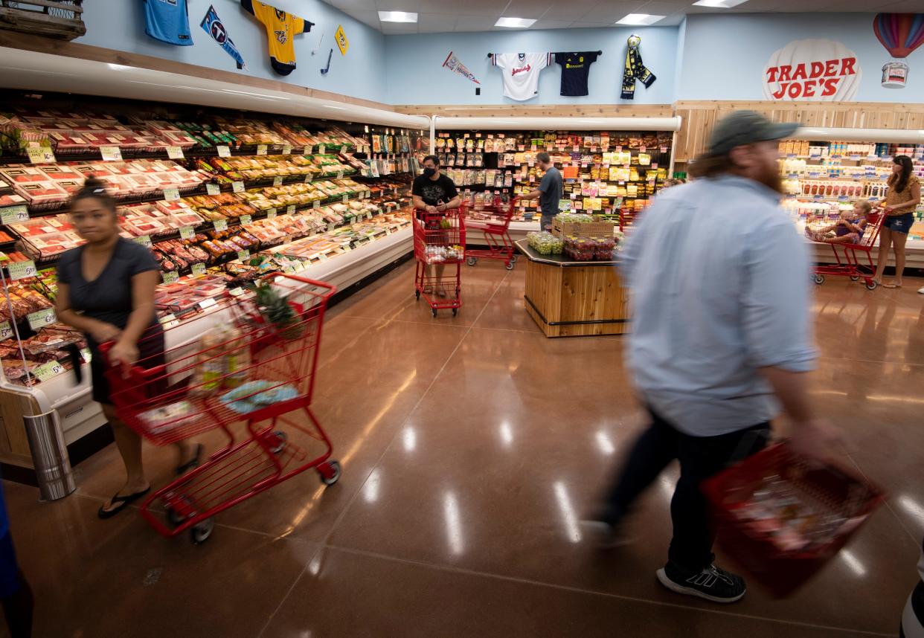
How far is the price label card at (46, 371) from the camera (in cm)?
308.2
